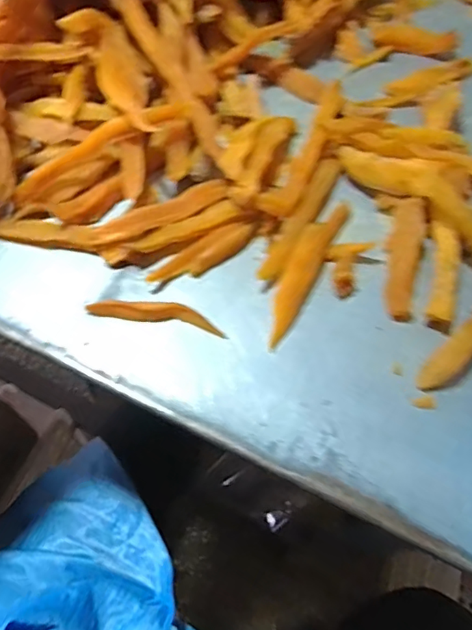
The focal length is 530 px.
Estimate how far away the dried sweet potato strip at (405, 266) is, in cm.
34.9
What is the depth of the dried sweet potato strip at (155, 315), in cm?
35.2
